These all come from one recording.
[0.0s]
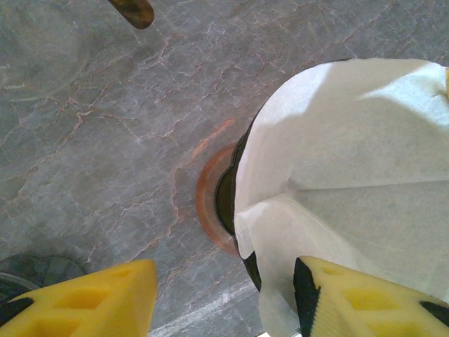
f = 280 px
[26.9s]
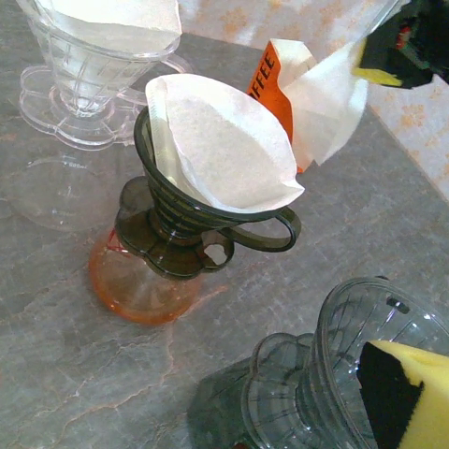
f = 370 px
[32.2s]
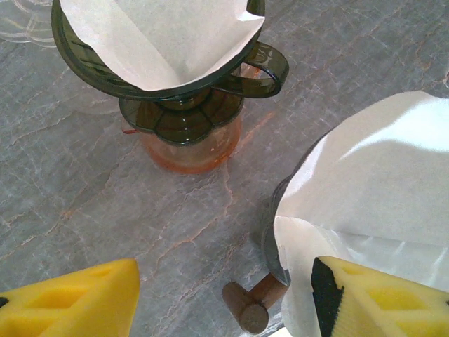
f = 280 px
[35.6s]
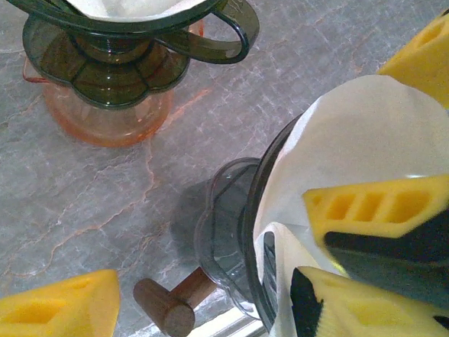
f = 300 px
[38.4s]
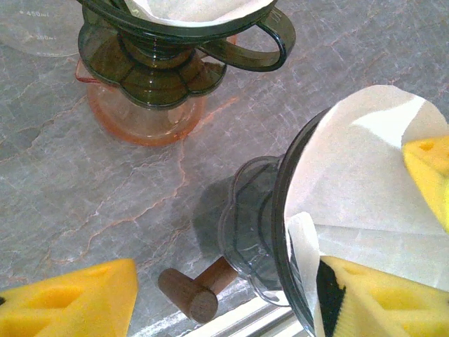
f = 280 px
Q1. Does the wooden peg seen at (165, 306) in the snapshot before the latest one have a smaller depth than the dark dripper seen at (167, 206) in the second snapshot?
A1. Yes

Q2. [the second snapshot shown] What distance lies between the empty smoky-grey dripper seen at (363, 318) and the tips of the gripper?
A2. 15.1 cm

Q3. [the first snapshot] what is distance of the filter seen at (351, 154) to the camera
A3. 12.3 cm

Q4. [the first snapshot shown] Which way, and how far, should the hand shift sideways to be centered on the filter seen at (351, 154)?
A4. 5.6 cm to the right

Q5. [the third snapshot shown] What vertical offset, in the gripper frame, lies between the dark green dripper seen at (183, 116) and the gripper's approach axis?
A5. 2.0 cm up

